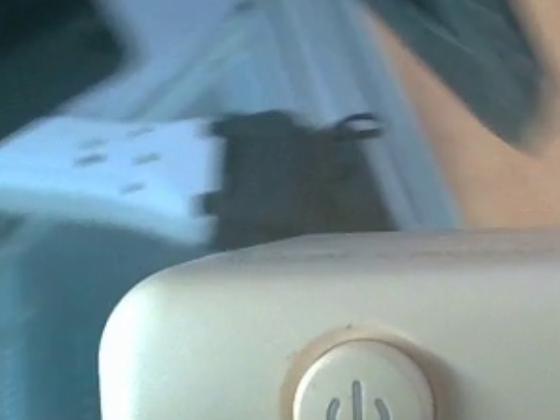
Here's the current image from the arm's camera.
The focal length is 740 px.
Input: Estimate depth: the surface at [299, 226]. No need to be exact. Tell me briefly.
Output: Estimated at 17 inches.
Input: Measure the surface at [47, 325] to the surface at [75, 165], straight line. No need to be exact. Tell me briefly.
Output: Looks like 16 inches.
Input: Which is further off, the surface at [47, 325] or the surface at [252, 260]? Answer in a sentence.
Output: The surface at [47, 325] is the farther one.
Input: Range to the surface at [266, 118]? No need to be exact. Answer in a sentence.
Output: The depth is 17 inches.
